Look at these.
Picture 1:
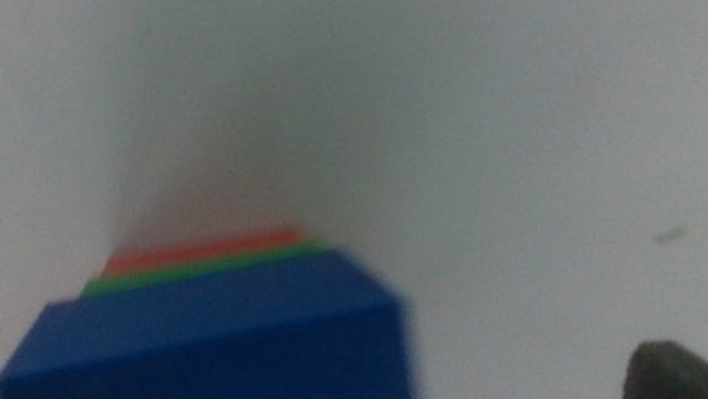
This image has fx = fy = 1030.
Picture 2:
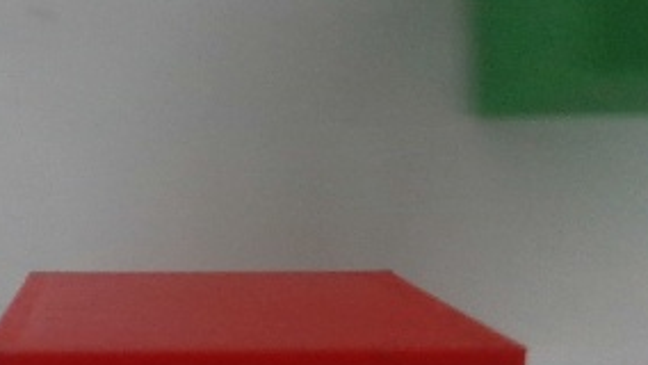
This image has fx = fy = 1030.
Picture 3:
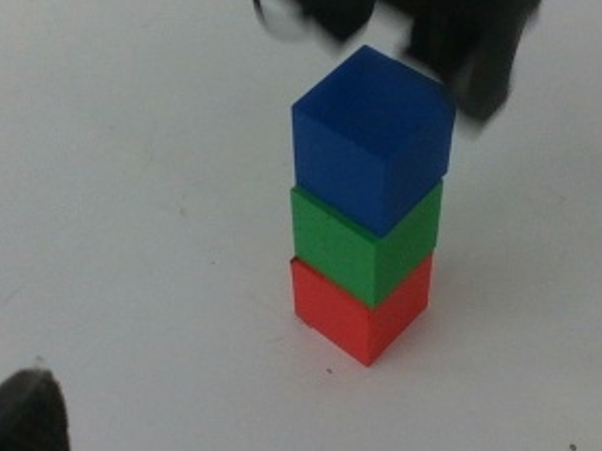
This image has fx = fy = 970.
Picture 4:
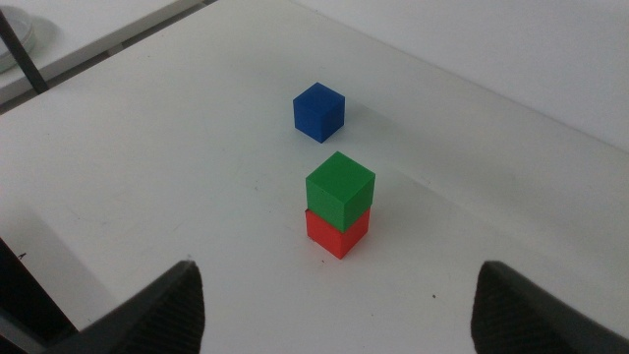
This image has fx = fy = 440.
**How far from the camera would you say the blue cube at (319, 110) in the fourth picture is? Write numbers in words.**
Twenty-two inches

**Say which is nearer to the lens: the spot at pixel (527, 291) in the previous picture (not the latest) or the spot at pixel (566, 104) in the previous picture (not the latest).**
The spot at pixel (527, 291) in the previous picture (not the latest)

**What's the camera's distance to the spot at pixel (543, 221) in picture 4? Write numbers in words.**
Twenty-one inches

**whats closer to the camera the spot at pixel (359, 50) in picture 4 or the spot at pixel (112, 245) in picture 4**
The spot at pixel (112, 245) in picture 4

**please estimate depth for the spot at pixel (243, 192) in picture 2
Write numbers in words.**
Seven inches

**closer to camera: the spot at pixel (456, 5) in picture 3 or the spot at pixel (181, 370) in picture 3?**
The spot at pixel (456, 5) in picture 3

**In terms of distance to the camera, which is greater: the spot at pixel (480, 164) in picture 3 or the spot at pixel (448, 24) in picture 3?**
The spot at pixel (480, 164) in picture 3

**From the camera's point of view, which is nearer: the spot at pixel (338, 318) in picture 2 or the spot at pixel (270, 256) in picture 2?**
The spot at pixel (338, 318) in picture 2

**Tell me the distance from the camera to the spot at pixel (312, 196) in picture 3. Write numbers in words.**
Seventeen inches

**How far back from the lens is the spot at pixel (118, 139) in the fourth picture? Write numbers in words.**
Twenty-four inches

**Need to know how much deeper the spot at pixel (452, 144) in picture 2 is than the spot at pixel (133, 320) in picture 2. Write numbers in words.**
Three inches

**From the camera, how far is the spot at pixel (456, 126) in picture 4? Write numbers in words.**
Twenty-four inches

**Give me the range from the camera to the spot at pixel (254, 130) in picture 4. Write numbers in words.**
Twenty-four inches

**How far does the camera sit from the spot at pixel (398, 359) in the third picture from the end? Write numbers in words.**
Four inches

